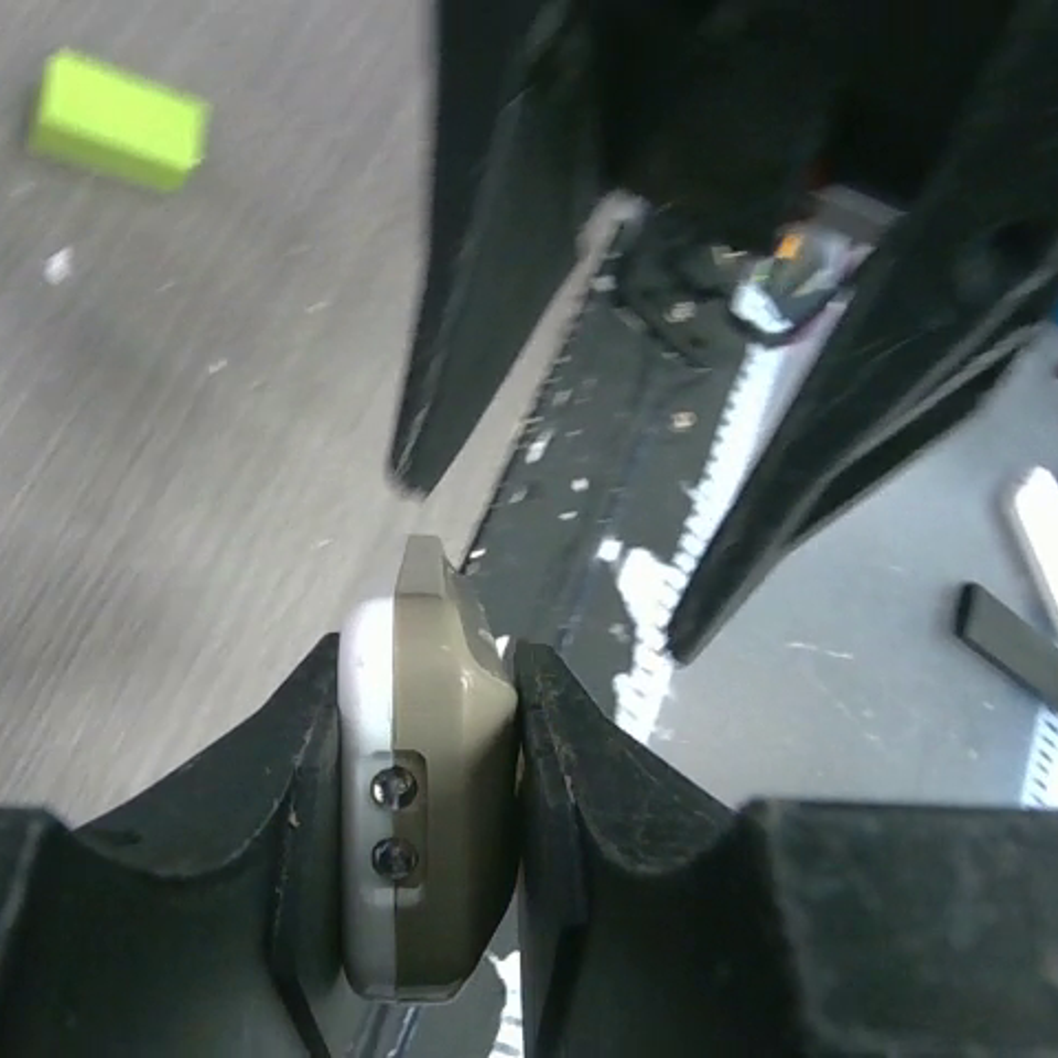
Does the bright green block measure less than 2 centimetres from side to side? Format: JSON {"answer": false}
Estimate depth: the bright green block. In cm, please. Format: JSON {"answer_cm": 31.6}
